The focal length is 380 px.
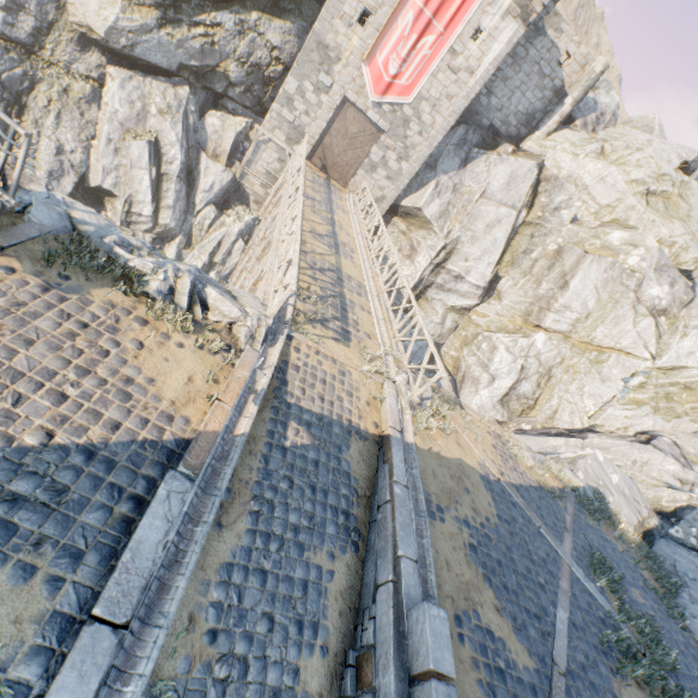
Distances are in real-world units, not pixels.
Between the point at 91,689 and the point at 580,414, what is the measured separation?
75.8 ft

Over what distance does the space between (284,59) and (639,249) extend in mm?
23096

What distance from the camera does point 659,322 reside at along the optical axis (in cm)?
2141

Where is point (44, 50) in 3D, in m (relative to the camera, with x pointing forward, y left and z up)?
(18.09, 14.79, 14.48)

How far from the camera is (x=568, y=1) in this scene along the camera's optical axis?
232ft

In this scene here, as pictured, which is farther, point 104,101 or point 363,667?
point 104,101

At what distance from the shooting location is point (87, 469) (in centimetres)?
428

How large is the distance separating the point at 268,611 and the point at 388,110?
79.0 feet

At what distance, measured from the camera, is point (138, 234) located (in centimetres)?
2133

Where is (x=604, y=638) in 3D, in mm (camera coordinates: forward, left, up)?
(8139, -5271, -6006)

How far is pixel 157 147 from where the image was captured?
20291mm

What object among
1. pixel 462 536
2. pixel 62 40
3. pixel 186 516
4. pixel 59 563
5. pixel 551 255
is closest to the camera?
pixel 59 563

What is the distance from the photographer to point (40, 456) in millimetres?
4077

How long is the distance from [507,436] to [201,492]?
10086mm

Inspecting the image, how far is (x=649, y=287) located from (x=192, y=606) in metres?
26.2

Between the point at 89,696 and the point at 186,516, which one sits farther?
the point at 186,516

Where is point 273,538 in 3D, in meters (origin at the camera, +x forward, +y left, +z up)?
(5.94, 1.18, -2.94)

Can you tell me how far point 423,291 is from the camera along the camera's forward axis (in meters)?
25.9

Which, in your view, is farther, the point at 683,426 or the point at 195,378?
the point at 683,426

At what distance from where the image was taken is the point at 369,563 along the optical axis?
656 centimetres

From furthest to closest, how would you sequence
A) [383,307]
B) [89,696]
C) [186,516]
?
[383,307] > [186,516] > [89,696]

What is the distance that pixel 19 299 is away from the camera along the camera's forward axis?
517cm

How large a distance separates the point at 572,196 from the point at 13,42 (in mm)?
31547
